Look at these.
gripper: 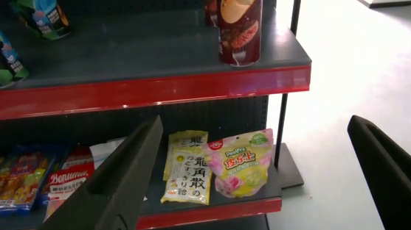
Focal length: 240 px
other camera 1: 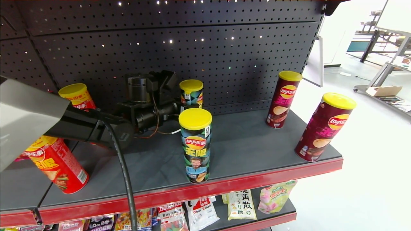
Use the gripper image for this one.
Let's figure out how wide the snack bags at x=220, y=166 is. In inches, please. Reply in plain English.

I'd say 6.1 in.

